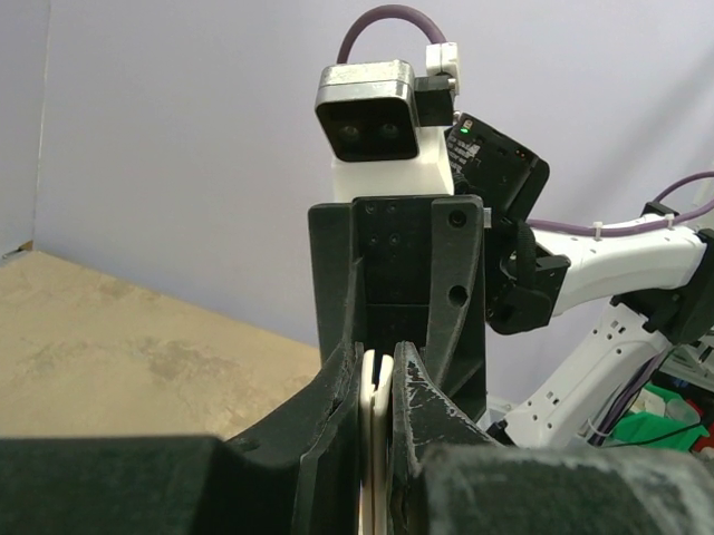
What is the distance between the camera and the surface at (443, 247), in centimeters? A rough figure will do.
It's about 20 centimeters away.

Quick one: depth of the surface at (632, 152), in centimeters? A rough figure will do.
About 69 centimeters from the camera.

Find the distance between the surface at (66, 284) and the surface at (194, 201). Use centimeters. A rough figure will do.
It's about 23 centimeters.

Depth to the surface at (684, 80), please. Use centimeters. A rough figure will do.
About 64 centimeters from the camera.

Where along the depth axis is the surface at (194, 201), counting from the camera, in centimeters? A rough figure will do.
Close to 80 centimeters.

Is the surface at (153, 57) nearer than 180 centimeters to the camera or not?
yes

